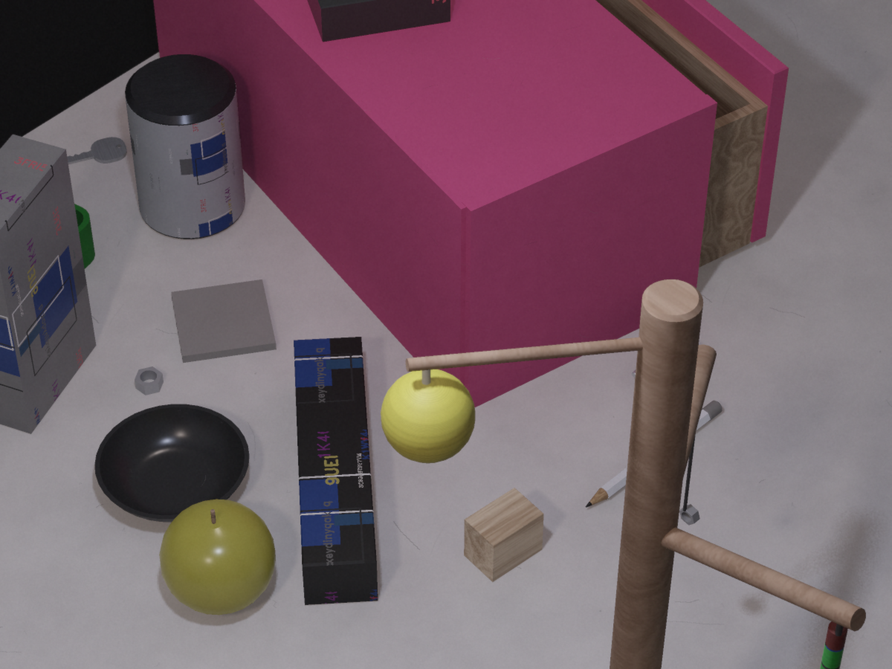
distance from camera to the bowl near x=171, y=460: 140 centimeters
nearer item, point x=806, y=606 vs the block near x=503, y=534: Point x=806, y=606
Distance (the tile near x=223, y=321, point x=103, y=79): 60 centimeters
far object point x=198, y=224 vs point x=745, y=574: Point x=198, y=224
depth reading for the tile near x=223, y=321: 149 centimeters
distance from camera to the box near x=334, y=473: 135 centimeters
